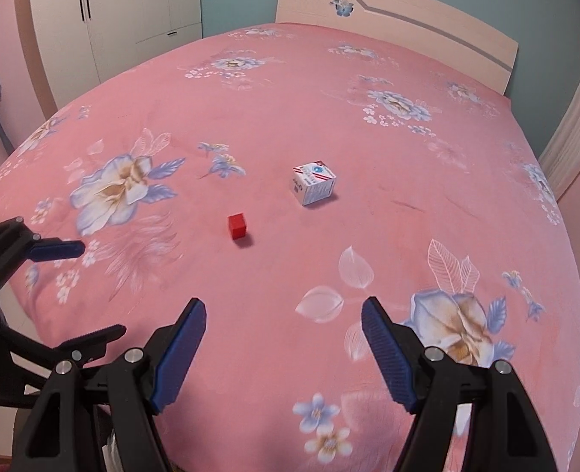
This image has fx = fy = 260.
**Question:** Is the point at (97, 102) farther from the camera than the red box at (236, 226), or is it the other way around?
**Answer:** the point at (97, 102)

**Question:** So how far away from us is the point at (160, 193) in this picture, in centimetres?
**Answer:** 39.3 cm

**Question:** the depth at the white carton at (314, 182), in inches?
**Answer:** 14.8 in

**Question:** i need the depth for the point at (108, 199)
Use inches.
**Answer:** 15.0 in

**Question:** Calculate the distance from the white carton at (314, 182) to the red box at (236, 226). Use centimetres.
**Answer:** 13.0 cm

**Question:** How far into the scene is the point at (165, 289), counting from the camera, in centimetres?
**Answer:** 30.0 cm

